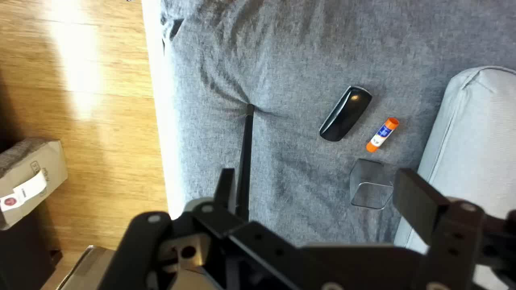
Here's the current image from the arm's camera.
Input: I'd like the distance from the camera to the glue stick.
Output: Depth: 74 centimeters.
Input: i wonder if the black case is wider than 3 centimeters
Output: yes
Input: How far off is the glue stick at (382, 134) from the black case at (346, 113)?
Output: ~11 centimeters
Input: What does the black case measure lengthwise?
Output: 16 centimeters.
